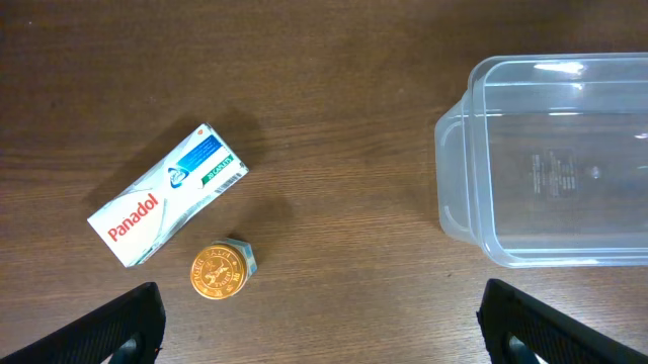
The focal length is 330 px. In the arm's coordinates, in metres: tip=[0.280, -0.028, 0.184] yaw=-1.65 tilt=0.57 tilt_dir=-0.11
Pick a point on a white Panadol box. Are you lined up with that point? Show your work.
White Panadol box: at (140, 218)
Going straight down, the gripper lands at: (319, 246)
Gap right in the image ~ -0.140 m
Gap up in the image ~ 0.023 m
Image right, in the arm's axes = (cos(yaw), sin(yaw)) = (cos(-1.65), sin(-1.65)) = (-0.079, -0.997)
Image up, in the arm's axes = (-sin(yaw), cos(yaw)) = (0.997, -0.079)
Move = gap right * image right + gap up * image up = -0.140 * (-0.079, -0.997) + 0.023 * (0.997, -0.079) = (0.034, 0.138) m
New position = tip + move = (0.280, -0.028) + (0.034, 0.138) = (0.314, 0.110) m
Length of the move = sqrt(0.034**2 + 0.138**2) = 0.142 m
Lined up (within 0.02 m)? 0.142 >= 0.02, so no
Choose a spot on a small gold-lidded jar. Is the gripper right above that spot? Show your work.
Small gold-lidded jar: at (224, 267)
Going straight down, the gripper lands at: (319, 246)
Gap right in the image ~ -0.068 m
Gap up in the image ~ -0.011 m
Image right, in the arm's axes = (cos(yaw), sin(yaw)) = (cos(-1.65), sin(-1.65)) = (-0.079, -0.997)
Image up, in the arm's axes = (-sin(yaw), cos(yaw)) = (0.997, -0.079)
Move = gap right * image right + gap up * image up = -0.068 * (-0.079, -0.997) + (-0.011) * (0.997, -0.079) = (-0.006, 0.069) m
New position = tip + move = (0.280, -0.028) + (-0.006, 0.069) = (0.274, 0.041) m
Length of the move = sqrt((-0.006)**2 + 0.069**2) = 0.069 m
Lined up (within 0.02 m)? 0.069 >= 0.02, so no
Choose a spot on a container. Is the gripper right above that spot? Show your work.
Container: at (541, 135)
Going straight down, the gripper lands at: (319, 246)
Gap right in the image ~ 0.206 m
Gap up in the image ~ 0.104 m
Image right, in the arm's axes = (cos(yaw), sin(yaw)) = (cos(-1.65), sin(-1.65)) = (-0.079, -0.997)
Image up, in the arm's axes = (-sin(yaw), cos(yaw)) = (0.997, -0.079)
Move = gap right * image right + gap up * image up = 0.206 * (-0.079, -0.997) + 0.104 * (0.997, -0.079) = (0.087, -0.214) m
New position = tip + move = (0.280, -0.028) + (0.087, -0.214) = (0.367, -0.242) m
Length of the move = sqrt(0.087**2 + (-0.214)**2) = 0.231 m
Lined up (within 0.02 m)? 0.231 >= 0.02, so no
